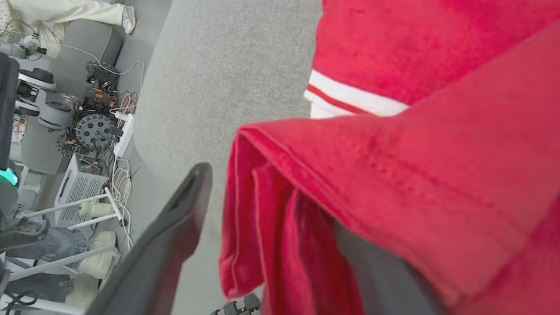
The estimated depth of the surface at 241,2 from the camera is 27.6 centimeters.
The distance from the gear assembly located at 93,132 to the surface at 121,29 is 102.9 centimeters.
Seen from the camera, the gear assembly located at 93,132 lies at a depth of 151.3 centimeters.
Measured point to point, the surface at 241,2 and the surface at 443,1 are 21.4 centimeters apart.
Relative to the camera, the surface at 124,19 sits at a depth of 202.0 centimeters.
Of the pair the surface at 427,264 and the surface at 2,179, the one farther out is the surface at 2,179.
